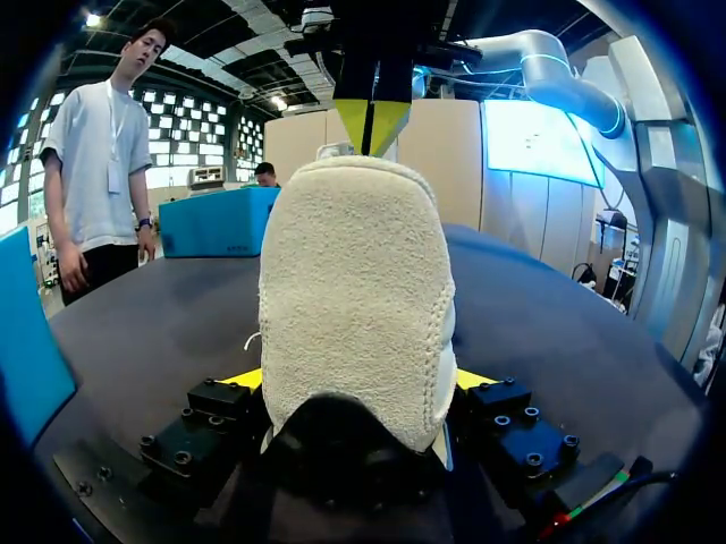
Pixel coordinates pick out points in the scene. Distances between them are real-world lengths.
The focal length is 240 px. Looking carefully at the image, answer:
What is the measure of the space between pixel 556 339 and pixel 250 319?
312 mm

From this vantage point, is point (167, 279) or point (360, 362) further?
point (167, 279)

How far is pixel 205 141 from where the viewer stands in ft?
15.55

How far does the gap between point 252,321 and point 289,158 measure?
2682 mm

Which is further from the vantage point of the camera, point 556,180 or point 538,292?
point 556,180

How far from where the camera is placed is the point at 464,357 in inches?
6.65

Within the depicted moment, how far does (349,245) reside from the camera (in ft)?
0.21

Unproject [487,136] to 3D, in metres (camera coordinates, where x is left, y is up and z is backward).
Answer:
(-1.105, 1.237, -1.622)

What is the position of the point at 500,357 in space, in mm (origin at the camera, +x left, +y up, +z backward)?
(-114, -65, -164)

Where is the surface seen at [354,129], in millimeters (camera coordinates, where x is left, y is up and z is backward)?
(4, 85, -119)

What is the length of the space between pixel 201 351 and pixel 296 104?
7189 millimetres

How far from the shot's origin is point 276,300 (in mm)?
64

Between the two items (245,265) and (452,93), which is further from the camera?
(452,93)

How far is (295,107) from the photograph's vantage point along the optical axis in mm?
5195

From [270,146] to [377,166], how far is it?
300.5 cm

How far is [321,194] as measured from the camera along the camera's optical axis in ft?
0.20

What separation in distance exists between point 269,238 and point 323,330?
30 millimetres

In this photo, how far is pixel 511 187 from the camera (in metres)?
1.81

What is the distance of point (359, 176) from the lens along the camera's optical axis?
2.45 inches

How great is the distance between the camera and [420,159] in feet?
6.56

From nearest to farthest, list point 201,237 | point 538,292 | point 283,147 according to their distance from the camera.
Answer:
point 538,292 < point 201,237 < point 283,147

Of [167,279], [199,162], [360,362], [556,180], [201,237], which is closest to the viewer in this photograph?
[360,362]

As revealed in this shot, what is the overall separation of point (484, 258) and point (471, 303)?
0.25 m
